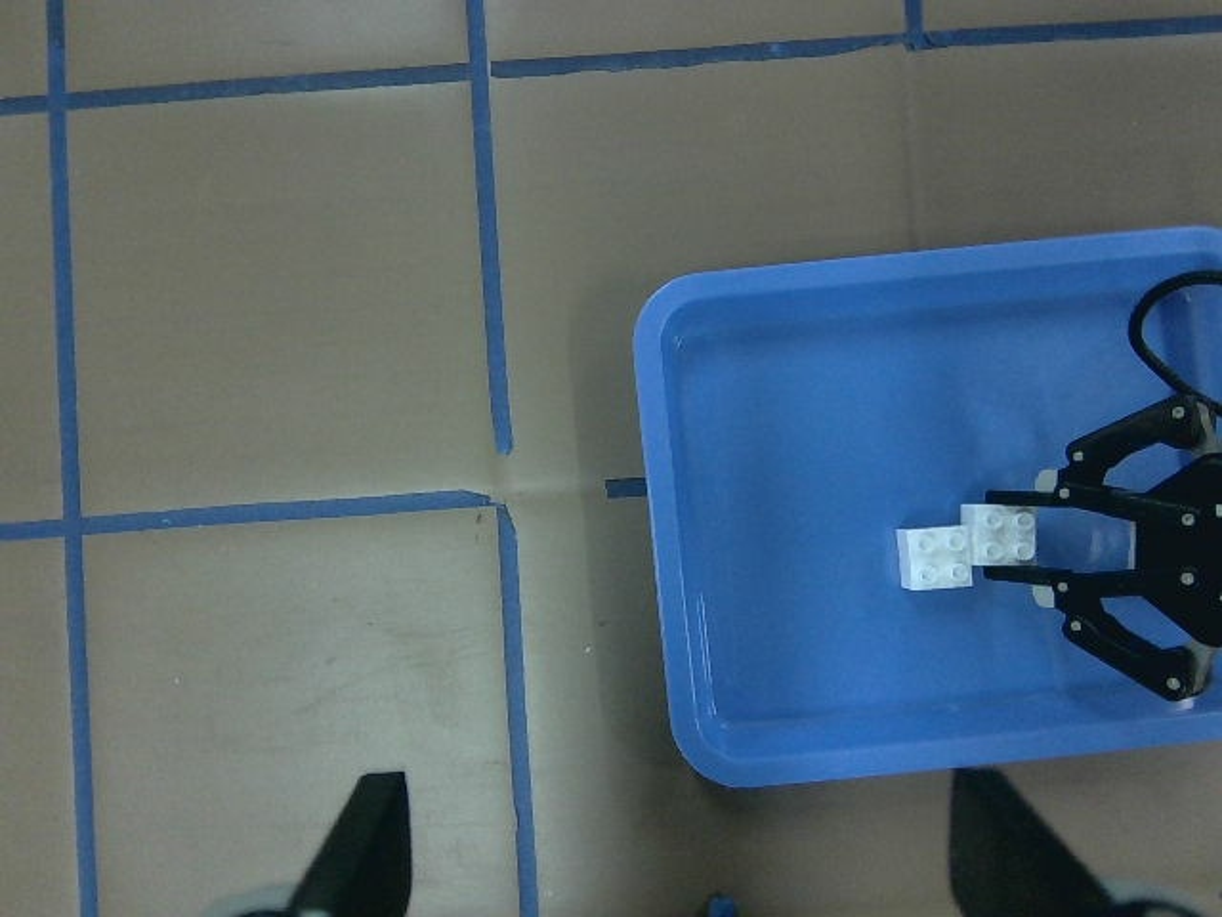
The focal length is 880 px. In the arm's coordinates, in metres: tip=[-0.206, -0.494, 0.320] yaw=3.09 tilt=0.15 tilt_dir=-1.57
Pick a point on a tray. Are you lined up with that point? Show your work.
Tray: at (661, 574)
Where the gripper would land: (645, 591)
Error right in the image ~ 0.007 m
Error up in the image ~ 0.011 m
Image right, in the arm's axes = (cos(yaw), sin(yaw)) = (cos(3.09), sin(3.09)) = (-0.999, 0.052)
Image up, in the arm's axes = (-sin(yaw), cos(yaw)) = (-0.052, -0.999)
Move = error right * image right + error up * image up = 0.007 * (-0.999, 0.052) + 0.011 * (-0.052, -0.999) = (-0.008, -0.011) m
New position = tip + move = (-0.206, -0.494) + (-0.008, -0.011) = (-0.214, -0.505) m
Length of the move = sqrt((-0.008)**2 + (-0.011)**2) = 0.014 m
Lined up (within 0.02 m)? 0.014 < 0.02, so yes
